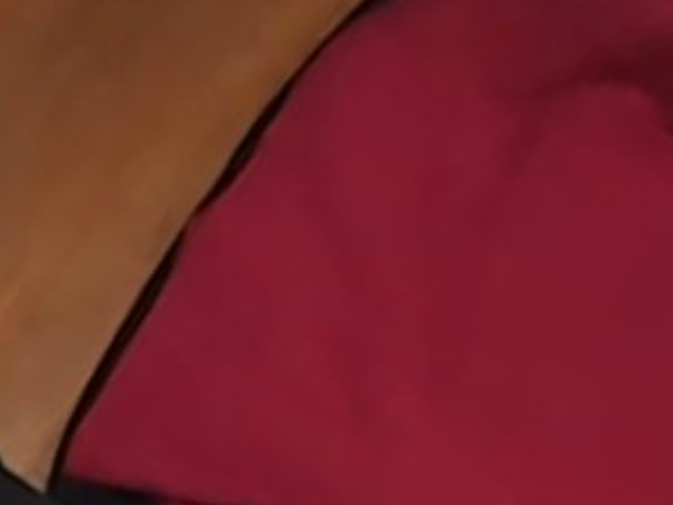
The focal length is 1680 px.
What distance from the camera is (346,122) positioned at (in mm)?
1036

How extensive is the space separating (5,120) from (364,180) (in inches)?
8.78

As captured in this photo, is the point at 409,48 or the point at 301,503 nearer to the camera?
the point at 301,503

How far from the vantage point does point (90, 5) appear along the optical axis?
1.103 metres

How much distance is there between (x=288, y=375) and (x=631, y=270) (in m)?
0.230

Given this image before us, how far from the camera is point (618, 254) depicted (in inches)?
40.18

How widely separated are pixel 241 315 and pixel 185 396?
80 mm

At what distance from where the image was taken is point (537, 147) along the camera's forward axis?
3.500ft

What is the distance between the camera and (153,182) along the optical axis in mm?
981

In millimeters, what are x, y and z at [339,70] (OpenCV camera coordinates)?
(2, -113, 1056)

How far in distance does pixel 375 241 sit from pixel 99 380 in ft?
0.667

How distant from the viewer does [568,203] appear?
40.99 inches

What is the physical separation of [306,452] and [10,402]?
0.159 meters

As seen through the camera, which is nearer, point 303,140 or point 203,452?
point 203,452

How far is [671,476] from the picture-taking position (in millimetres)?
906

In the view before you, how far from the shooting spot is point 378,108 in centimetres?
104.3

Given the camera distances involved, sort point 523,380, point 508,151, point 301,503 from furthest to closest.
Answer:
point 508,151 > point 523,380 > point 301,503

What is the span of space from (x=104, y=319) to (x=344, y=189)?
18.3 cm

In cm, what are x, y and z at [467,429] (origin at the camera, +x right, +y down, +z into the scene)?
(7.1, 9.6, 91.1)

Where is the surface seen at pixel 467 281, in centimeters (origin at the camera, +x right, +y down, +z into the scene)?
(7.6, 1.7, 98.7)

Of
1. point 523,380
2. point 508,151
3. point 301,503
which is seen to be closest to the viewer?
point 301,503

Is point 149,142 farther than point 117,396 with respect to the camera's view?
Yes

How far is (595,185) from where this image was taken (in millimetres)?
1048
